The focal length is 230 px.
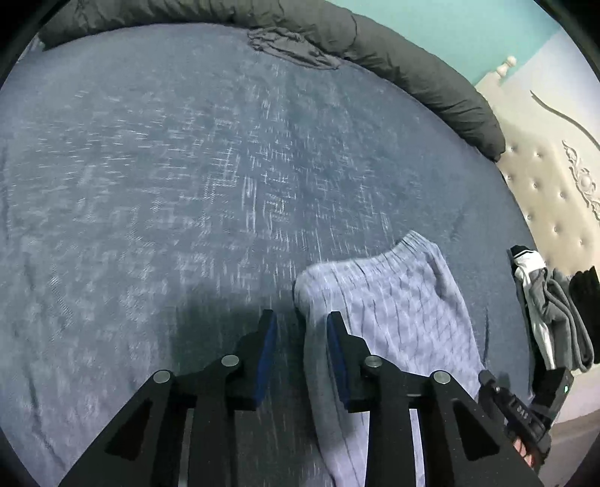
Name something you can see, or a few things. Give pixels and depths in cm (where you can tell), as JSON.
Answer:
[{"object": "blue patterned bed cover", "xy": [149, 187], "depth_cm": 13.6}, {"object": "crumpled grey cloth", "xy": [288, 45]}, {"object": "tufted headboard", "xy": [555, 180]}, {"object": "pale checked garment", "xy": [393, 299], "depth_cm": 16.9}, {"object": "rolled dark grey duvet", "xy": [412, 64]}]

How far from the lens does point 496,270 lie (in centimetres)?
34.3

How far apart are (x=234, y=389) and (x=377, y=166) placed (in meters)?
0.283

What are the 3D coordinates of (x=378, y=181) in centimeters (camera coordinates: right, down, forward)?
(9.0, -9.2, 25.3)

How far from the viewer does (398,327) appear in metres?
0.161

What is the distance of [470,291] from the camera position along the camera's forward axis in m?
0.265

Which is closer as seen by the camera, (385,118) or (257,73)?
(257,73)

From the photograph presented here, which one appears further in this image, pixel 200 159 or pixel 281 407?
pixel 200 159

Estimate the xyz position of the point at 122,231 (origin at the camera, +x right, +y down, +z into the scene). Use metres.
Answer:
(-0.115, -0.018, 0.118)

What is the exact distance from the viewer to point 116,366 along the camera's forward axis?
9.0 cm

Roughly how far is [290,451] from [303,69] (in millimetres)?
519

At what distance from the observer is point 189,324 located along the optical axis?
120 millimetres

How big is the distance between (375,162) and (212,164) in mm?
200

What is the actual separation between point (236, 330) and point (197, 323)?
0.024 m

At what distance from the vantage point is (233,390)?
67 mm

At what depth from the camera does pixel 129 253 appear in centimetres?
11.6

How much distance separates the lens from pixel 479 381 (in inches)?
7.91

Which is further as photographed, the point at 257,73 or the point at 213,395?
the point at 257,73
